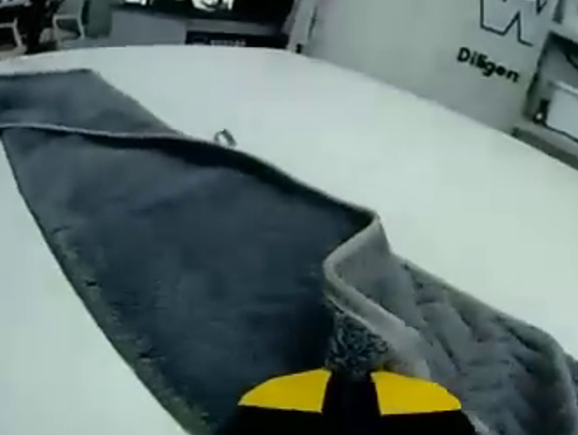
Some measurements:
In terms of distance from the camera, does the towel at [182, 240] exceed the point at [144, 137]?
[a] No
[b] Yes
a
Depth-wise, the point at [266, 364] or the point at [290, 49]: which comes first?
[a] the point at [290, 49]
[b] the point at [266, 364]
b
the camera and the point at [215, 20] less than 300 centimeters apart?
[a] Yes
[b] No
a
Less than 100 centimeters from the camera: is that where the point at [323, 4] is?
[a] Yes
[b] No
b
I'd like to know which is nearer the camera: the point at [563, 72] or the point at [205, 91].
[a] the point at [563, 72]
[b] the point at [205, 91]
b
